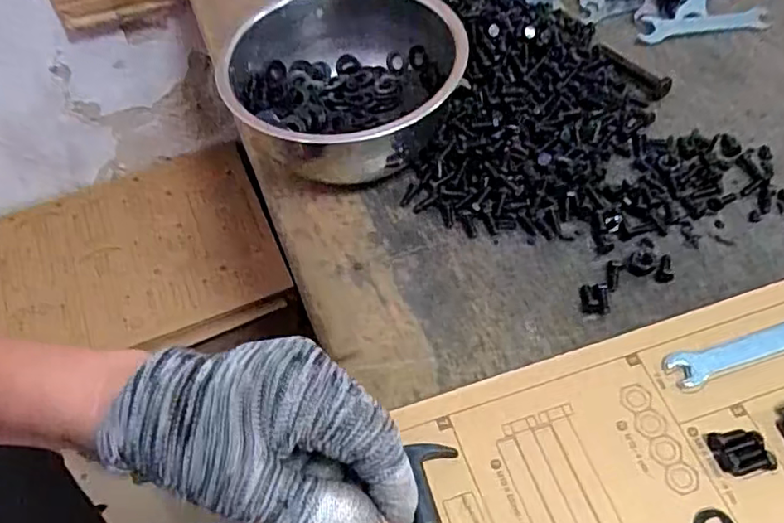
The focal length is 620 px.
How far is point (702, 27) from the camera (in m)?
0.520
